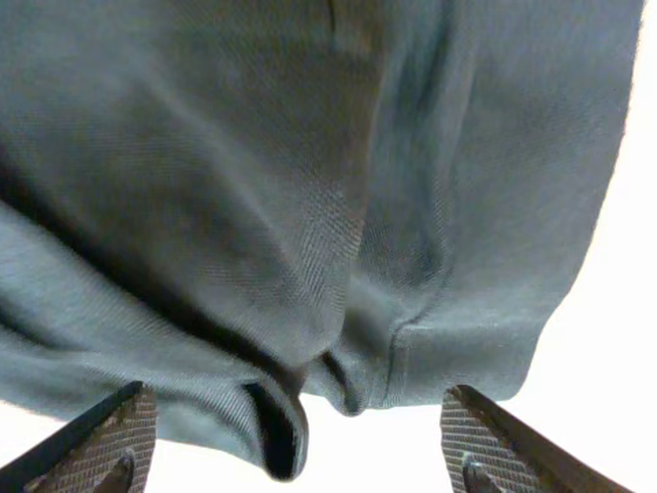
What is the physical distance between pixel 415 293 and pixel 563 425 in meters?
0.143

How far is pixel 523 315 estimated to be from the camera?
171 millimetres

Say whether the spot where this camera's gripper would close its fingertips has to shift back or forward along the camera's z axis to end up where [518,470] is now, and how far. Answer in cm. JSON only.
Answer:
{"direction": "back", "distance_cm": 2.9}

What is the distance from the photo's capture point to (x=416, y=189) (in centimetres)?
13.4

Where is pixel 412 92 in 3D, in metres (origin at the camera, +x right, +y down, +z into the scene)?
(0.022, -0.042, 0.121)

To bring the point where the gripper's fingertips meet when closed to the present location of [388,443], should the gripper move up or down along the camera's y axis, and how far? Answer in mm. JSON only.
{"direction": "down", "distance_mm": 73}

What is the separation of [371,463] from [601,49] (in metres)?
0.230

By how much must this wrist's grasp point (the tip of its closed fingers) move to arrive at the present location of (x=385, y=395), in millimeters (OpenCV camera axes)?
(30, 26, 87)

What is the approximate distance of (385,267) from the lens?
147mm

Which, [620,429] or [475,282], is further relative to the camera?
[620,429]

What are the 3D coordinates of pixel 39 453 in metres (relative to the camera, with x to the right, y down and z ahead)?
(-0.041, 0.029, 0.060)

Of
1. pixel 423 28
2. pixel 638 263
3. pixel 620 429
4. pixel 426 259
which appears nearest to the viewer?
pixel 423 28

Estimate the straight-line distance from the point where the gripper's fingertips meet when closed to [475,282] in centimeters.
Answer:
8.1

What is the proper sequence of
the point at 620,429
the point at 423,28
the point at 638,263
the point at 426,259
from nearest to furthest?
the point at 423,28 → the point at 426,259 → the point at 638,263 → the point at 620,429

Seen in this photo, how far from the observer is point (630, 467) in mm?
255

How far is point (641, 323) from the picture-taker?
0.188 metres

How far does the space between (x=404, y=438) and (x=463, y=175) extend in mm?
166

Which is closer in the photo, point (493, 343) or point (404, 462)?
point (493, 343)

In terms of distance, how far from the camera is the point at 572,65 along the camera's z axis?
4.89 inches

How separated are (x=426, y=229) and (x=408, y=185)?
1.5cm

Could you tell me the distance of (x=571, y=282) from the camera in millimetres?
163

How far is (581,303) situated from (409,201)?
0.095 metres

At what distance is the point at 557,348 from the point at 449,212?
10.3 centimetres

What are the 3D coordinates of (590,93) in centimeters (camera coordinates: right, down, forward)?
(7.3, -4.3, 12.9)

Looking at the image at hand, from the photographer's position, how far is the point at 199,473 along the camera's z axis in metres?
0.271

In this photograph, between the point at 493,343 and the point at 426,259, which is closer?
the point at 426,259

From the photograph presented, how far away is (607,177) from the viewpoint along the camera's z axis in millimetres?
142
